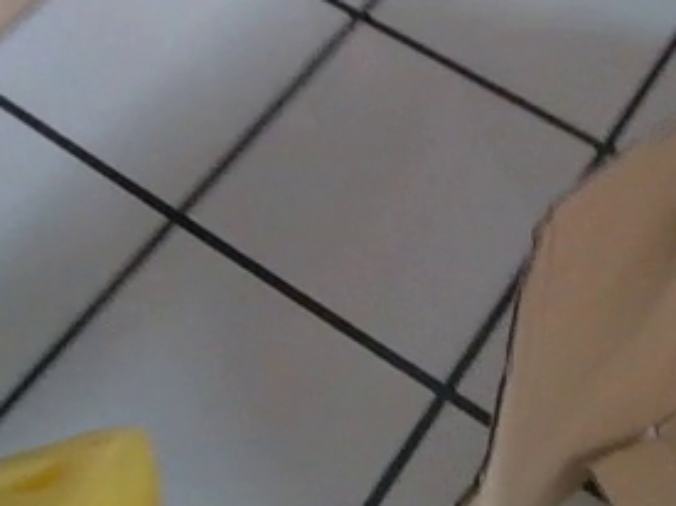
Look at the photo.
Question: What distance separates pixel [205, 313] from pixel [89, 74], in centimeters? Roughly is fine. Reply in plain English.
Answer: In the real scene, pixel [205, 313] and pixel [89, 74] are separated by 10 cm, point to point.

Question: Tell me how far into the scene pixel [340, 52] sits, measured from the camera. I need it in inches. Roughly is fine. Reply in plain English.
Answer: The camera sees pixel [340, 52] at a depth of 13 in.

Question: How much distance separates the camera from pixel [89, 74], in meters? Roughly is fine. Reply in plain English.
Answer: Looking through the camera, pixel [89, 74] is about 0.34 m away.

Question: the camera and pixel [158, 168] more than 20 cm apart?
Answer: yes

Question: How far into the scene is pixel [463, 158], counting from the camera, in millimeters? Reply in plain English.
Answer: Seen from the camera, pixel [463, 158] lies at a depth of 317 mm.

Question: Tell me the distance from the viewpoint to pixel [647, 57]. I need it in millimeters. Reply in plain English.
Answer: In camera coordinates, pixel [647, 57] has a depth of 333 mm.

